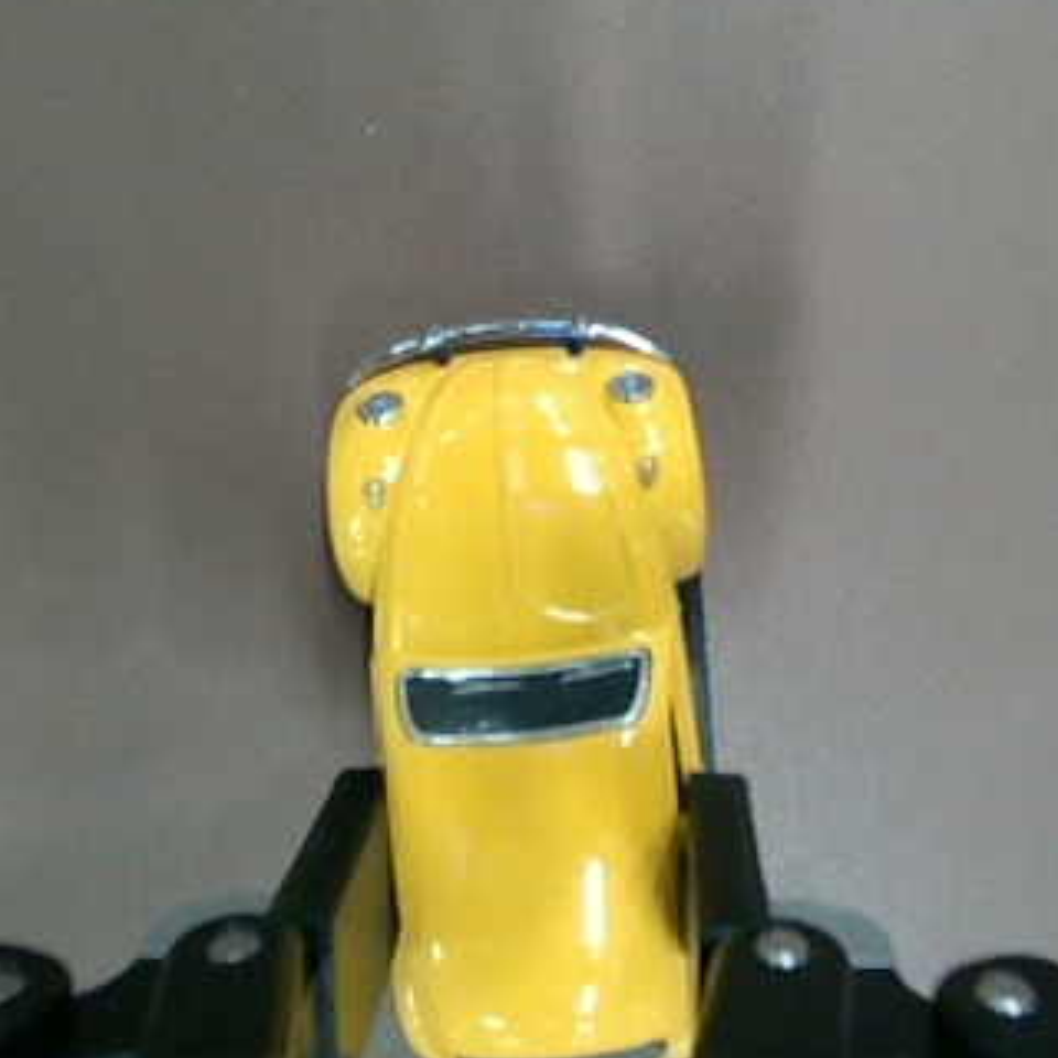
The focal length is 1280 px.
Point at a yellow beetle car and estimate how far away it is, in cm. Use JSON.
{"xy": [520, 679], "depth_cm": 14.5}
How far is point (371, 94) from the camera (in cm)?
16.0
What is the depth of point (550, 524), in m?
0.148
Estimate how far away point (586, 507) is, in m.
0.148
